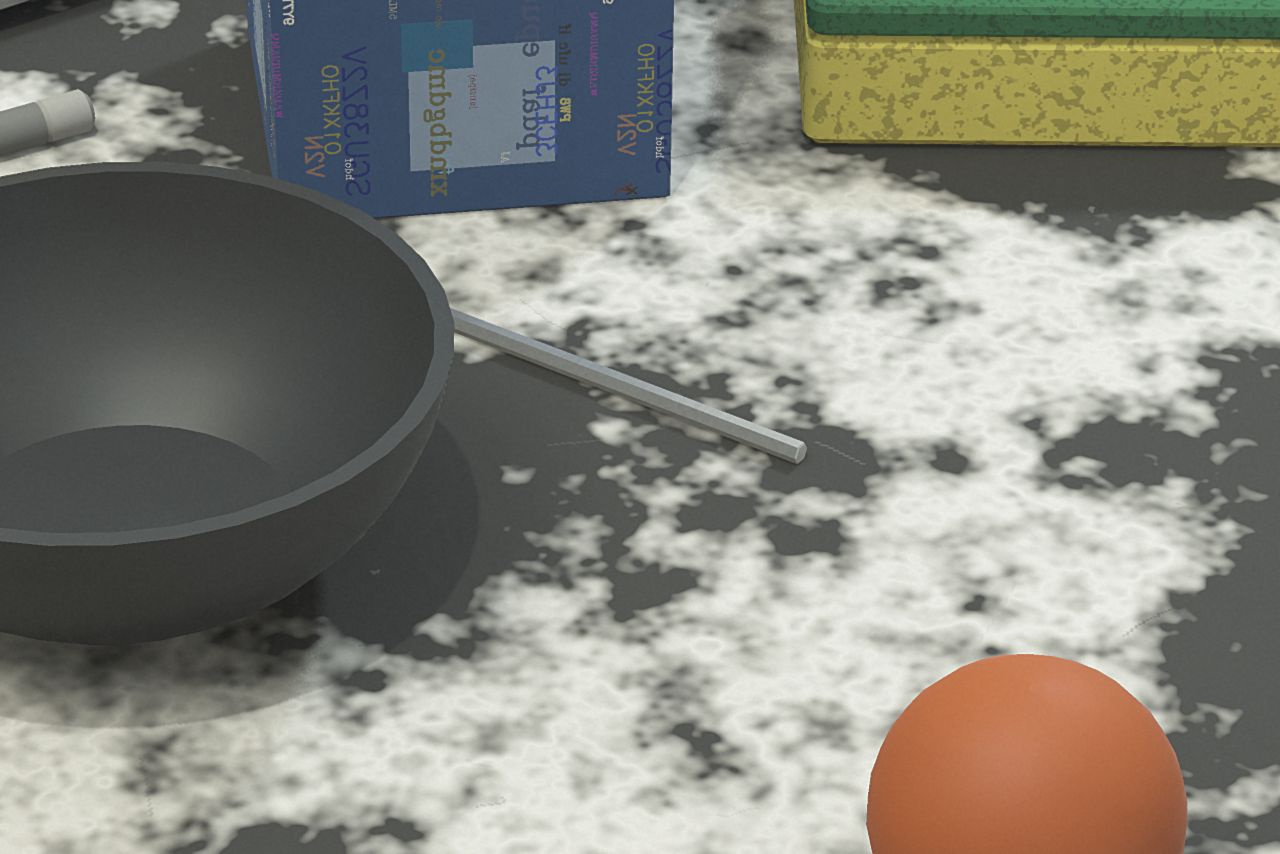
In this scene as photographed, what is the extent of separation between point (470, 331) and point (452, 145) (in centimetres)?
4.1

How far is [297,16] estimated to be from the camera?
688mm

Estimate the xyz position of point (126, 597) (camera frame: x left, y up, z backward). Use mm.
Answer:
(72, -24, -580)

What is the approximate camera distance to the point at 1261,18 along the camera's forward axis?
2.361 ft

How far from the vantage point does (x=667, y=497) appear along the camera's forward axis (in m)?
0.647

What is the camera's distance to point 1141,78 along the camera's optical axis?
0.727 meters

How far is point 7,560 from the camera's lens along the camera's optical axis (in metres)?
0.574

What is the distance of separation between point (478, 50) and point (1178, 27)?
12.4 centimetres

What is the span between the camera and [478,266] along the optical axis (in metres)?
0.701

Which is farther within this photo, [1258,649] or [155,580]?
[1258,649]

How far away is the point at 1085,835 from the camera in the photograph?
531 mm

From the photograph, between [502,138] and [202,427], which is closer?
[202,427]

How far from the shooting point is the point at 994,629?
24.41 inches

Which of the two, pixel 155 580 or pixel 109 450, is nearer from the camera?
pixel 155 580

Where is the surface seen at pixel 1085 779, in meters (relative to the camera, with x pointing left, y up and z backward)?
(-0.058, -0.046, -0.532)

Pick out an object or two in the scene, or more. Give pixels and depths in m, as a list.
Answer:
- hex key (629, 387): 0.667 m

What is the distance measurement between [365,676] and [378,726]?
0.47 inches

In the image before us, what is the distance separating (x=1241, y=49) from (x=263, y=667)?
22.2 cm
